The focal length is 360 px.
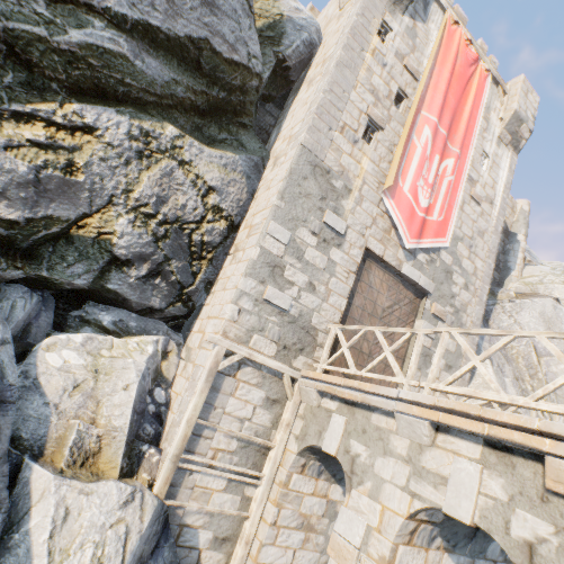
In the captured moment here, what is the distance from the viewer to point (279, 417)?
27.5ft

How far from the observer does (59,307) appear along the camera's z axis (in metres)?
8.09

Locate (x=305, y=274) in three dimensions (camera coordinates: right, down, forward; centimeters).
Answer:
(61, -18, 911)

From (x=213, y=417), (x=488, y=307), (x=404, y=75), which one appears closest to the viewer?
(x=213, y=417)

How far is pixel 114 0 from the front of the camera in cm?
740

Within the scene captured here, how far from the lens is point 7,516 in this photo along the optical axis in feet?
17.1

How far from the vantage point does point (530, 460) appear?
425 cm

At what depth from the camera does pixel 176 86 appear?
9.10 metres

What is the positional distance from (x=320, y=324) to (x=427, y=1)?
39.3 feet

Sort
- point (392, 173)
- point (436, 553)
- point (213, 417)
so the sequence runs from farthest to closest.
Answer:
point (392, 173) → point (213, 417) → point (436, 553)

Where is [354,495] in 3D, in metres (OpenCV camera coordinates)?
(1.26, 3.73, 6.06)

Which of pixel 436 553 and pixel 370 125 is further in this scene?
pixel 370 125

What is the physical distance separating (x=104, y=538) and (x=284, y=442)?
3.89 metres

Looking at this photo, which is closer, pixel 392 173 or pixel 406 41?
pixel 392 173

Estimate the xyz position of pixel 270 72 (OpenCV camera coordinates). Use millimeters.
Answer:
(-320, -6418, 11420)

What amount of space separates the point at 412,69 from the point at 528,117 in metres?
6.66

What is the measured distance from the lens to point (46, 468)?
5.60 meters

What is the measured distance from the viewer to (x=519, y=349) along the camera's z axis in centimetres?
1506

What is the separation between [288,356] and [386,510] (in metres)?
3.94

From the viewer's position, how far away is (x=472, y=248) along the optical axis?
12915mm

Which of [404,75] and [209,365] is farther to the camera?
[404,75]

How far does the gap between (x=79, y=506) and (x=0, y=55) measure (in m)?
7.53

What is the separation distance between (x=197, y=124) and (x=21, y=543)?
9.50 m
